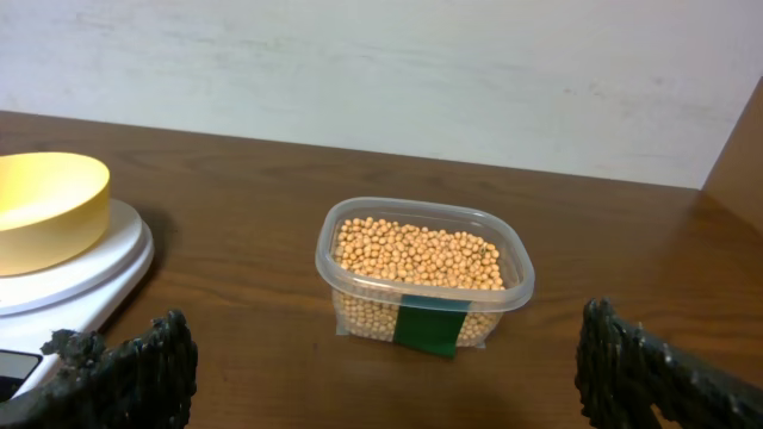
<question>Right or left: which way to slide the gripper toward the pale yellow bowl at 54,184?</question>
<answer>Left</answer>
<question>Along the approach direction, how far is the pale yellow bowl at 54,184 past the fingertips in centimeters?</question>
<answer>23.1 centimetres</answer>
<question>Do you need to move left to be aligned with the white scale at 64,297?</question>
<answer>Yes</answer>
<question>How far does the arm still need to advance before the fingertips are even with the white scale at 64,297 in centimeters?</question>
<answer>14.3 centimetres</answer>
